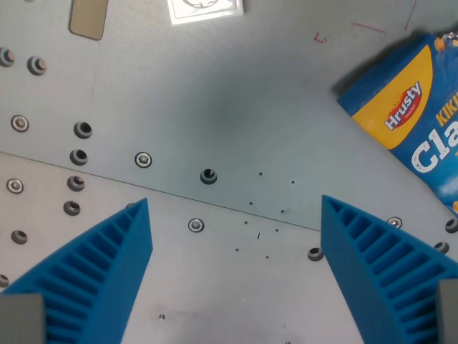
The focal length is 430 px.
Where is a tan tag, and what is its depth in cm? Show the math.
Position in the image: (87, 17)
Edge pixels: (70, 15), (104, 20)
Span in pixels = √((104 - 70)² + (20 - 15)²) = 34 px
Physical span ≈ 3.4 cm
Distance = focal length × physical span / span in pixels = 430 × 3.4 / 34 = 43.0 cm
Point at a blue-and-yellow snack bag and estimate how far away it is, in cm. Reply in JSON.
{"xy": [414, 118], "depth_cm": 45.5}
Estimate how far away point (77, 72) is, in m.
0.458
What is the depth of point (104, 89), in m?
0.466
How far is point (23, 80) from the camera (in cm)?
46.2
